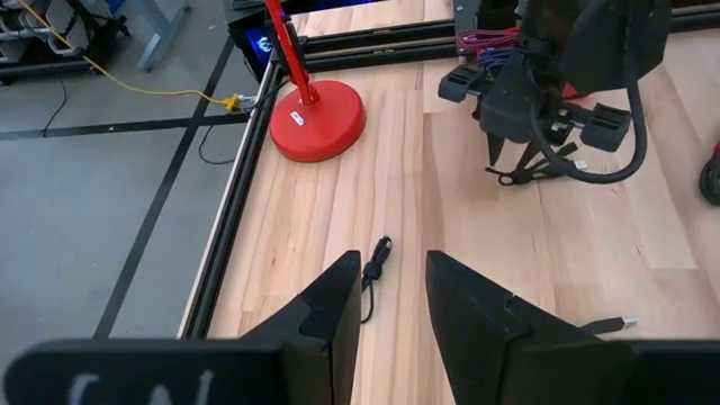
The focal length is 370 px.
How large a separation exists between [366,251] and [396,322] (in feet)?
0.301

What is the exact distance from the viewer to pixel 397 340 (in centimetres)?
38.1

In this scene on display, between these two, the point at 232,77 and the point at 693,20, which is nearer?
the point at 693,20

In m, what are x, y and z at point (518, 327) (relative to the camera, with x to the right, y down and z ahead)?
(0.027, 0.021, 0.062)

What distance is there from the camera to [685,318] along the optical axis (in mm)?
336

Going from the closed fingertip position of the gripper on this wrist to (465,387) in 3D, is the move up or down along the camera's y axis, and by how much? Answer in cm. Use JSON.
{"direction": "down", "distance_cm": 2.0}

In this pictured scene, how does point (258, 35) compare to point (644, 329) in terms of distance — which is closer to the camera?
point (644, 329)

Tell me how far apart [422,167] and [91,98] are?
2680 mm

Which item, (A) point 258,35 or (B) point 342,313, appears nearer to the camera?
(B) point 342,313

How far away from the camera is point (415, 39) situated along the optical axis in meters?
0.614

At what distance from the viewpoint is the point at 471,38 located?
1.745ft

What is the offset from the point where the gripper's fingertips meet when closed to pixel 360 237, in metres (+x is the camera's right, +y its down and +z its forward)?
(-0.013, 0.020, 0.341)

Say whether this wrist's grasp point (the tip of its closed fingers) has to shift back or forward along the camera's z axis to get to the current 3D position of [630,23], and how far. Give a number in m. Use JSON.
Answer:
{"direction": "forward", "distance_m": 0.120}

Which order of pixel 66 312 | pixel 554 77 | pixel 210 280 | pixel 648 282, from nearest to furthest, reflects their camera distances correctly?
pixel 554 77 < pixel 648 282 < pixel 210 280 < pixel 66 312

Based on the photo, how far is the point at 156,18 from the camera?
8.009 ft

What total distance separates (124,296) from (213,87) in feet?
4.117

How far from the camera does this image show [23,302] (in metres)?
1.595

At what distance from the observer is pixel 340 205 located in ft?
1.581

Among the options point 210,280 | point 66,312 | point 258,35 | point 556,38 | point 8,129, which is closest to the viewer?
point 556,38

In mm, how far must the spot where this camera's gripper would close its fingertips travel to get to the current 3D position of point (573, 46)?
227

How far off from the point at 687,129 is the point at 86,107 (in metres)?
2.894

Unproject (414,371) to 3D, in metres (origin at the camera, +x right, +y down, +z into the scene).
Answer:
(0.051, 0.165, 0.362)

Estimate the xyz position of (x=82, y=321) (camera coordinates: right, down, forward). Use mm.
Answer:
(-1154, 474, 1482)

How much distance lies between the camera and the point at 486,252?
409 mm

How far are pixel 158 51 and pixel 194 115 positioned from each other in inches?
31.03

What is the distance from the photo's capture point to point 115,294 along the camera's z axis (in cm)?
151.8

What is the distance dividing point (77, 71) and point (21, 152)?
667mm
